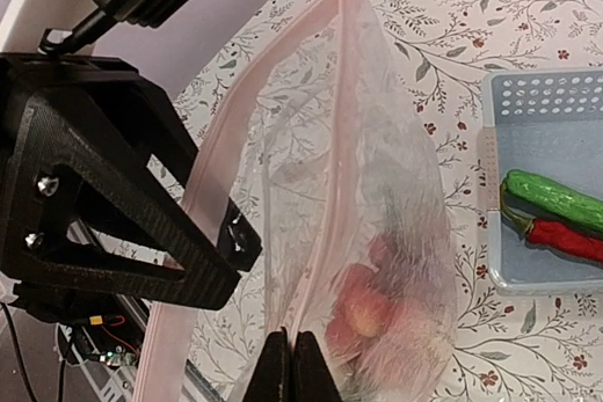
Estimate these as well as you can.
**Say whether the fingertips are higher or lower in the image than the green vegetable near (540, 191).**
Lower

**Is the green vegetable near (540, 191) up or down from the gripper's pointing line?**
Down

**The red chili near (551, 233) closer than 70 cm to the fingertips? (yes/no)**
Yes

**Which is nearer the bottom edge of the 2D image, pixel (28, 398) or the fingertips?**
Pixel (28, 398)

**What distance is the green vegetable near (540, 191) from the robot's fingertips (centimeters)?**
32.5 cm

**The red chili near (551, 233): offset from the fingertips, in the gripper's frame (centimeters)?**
24.5 cm to the right; 11.6 cm down; 17.5 cm forward

